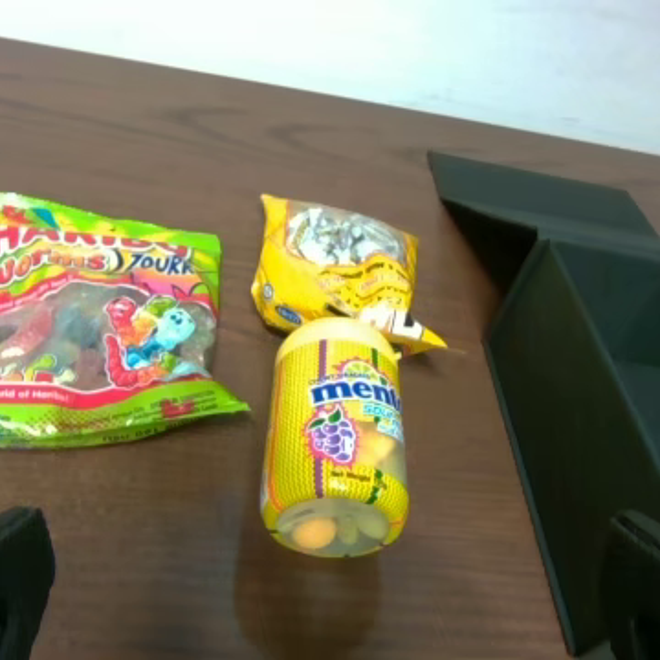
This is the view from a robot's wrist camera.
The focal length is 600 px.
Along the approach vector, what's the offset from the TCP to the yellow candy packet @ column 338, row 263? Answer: It's 0.246 m.
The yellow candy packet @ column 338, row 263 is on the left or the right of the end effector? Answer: Going by the photo, right.
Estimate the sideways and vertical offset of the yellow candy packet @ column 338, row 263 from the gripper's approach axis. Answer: The gripper should go 0.010 m right and 0.040 m down.
